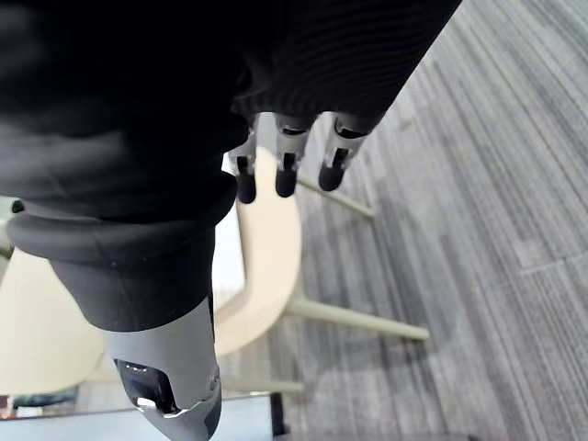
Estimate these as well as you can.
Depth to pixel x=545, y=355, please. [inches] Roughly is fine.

18 in.

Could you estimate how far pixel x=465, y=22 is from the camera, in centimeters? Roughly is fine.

71 cm.

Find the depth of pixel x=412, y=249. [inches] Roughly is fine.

26 in.

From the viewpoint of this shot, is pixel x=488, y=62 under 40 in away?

Yes.

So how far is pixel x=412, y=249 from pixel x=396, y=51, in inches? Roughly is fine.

26 in.

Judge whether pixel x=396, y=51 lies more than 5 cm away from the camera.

Yes.

